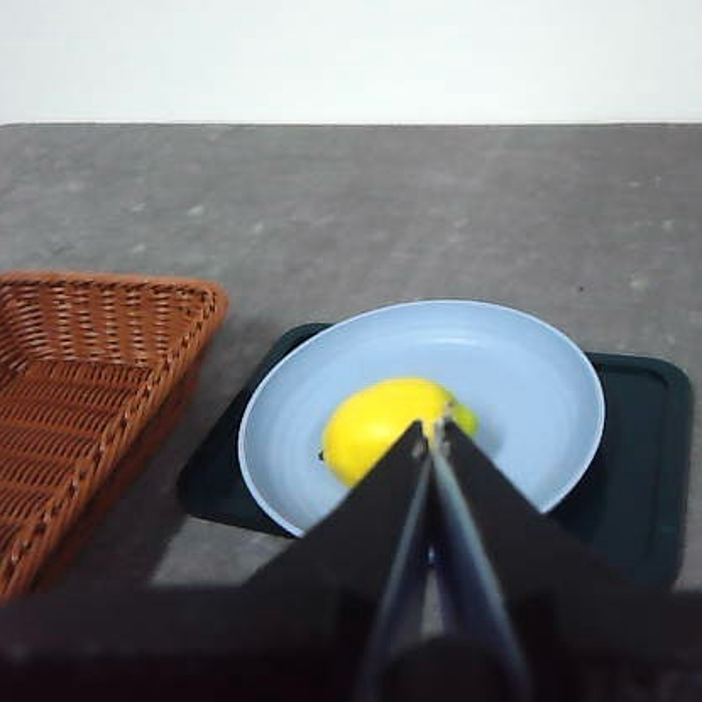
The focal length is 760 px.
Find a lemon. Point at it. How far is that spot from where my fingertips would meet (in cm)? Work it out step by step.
Where the fingertips would meet: at (437, 476), depth ~ 12.3 cm
Lemon: at (367, 423), depth ~ 37.1 cm
Ahead = object depth - fingertip depth = 37.1 - 12.3 = 24.8 cm
Right of the fingertips ~ -3.2 cm
Down from the fingertips ~ 3.4 cm
Distance = sqrt(ahead**2 + right**2 + down**2) = sqrt(24.8**2 + (-3.2)**2 + 3.4**2) = 25.2 cm
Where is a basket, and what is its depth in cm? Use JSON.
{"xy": [36, 393], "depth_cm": 49.1}
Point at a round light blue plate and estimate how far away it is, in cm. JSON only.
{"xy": [531, 389], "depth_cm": 43.7}
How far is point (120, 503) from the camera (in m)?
0.42
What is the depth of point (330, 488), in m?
0.40
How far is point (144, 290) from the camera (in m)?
0.48
